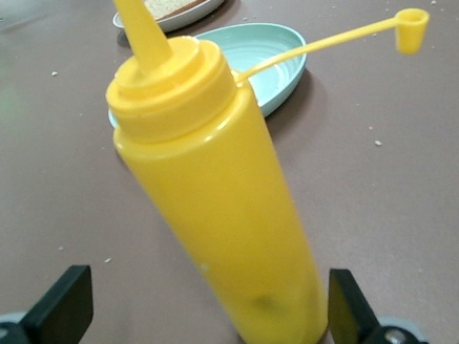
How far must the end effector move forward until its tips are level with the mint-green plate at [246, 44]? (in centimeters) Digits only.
30.1
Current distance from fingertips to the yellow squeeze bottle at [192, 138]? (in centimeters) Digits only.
7.9
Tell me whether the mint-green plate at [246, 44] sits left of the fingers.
No.
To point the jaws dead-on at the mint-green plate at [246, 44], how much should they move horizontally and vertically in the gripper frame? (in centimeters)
right by 1.9; up by 12.0
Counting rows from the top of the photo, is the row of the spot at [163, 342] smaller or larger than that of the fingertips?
Larger.
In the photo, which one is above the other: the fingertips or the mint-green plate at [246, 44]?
The mint-green plate at [246, 44].
